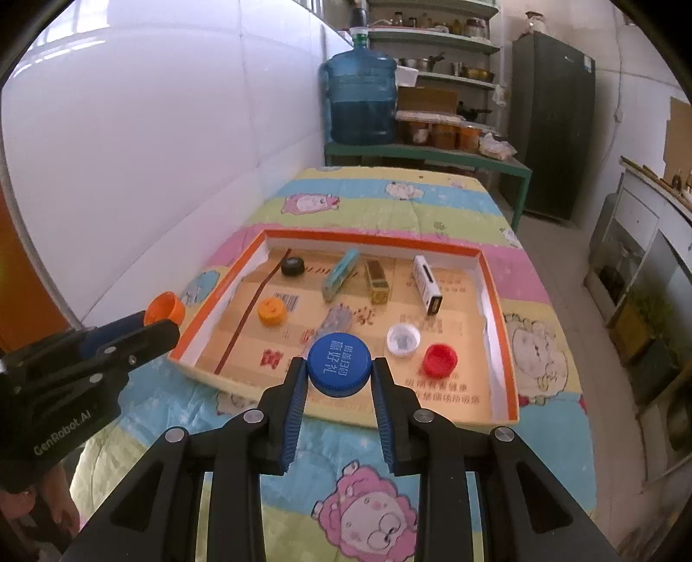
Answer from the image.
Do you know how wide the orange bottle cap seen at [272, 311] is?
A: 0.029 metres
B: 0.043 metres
A: 0.029 metres
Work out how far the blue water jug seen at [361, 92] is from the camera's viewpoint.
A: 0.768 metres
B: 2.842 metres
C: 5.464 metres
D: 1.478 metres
A: 0.768 metres
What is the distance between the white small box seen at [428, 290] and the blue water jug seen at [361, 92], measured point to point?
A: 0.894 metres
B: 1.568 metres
A: 0.894 metres
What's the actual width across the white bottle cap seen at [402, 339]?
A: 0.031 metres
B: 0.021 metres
A: 0.031 metres
